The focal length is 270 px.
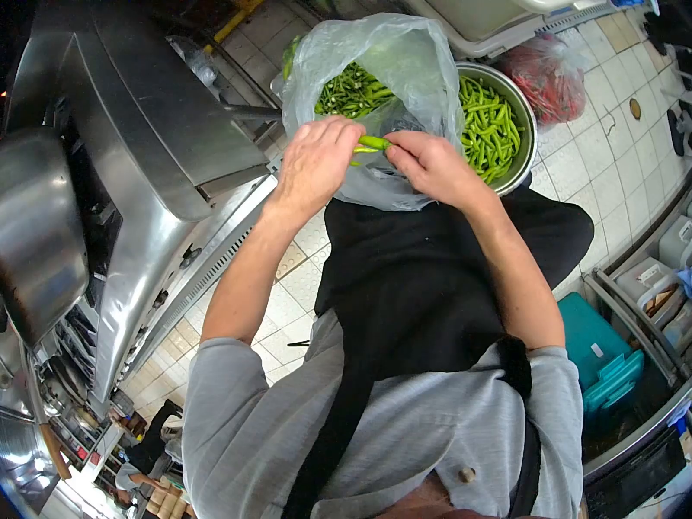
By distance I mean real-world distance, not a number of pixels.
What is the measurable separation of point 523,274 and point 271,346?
1509mm

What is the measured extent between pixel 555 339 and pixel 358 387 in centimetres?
25.7

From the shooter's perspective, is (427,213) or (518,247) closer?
(518,247)

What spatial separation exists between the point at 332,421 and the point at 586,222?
2.041ft

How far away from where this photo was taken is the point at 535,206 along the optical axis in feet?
1.739

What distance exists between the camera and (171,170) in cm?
22.4

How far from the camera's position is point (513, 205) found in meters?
0.618

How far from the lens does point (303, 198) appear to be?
31.9cm

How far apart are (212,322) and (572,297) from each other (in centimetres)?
155.5

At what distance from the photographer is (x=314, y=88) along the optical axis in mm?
331

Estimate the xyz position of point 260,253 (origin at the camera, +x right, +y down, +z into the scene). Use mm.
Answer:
(-107, -8, 322)

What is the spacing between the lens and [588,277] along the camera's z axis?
94.5 centimetres

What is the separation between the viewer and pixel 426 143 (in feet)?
0.943

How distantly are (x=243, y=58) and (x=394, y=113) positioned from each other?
0.914 metres

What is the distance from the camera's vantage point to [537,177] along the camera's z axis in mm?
831

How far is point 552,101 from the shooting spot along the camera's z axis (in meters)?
0.529

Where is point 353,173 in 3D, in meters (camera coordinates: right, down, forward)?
(0.011, -0.133, 0.397)

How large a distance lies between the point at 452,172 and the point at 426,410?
0.252 meters

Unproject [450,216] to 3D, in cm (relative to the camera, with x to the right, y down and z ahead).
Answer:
(16.2, -6.6, 38.7)

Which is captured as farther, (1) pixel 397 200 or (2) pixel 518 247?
(1) pixel 397 200
